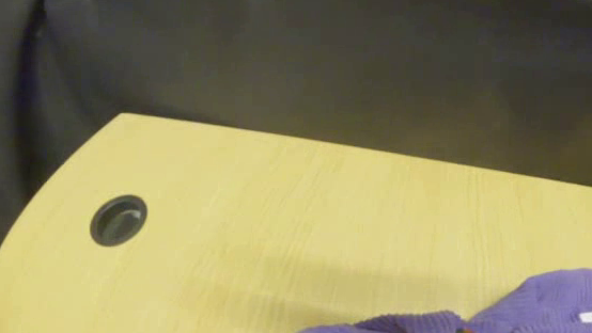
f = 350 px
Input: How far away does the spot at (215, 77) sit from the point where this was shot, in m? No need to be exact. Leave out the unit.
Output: 0.36
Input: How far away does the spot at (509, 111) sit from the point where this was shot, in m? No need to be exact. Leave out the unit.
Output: 0.24
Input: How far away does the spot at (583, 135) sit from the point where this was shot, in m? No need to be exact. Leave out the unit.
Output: 0.21
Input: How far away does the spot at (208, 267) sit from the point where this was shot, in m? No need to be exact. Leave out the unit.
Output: 0.21
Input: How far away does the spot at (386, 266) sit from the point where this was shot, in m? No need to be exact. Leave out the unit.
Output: 0.20
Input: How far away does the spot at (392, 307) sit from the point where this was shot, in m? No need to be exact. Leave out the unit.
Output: 0.17
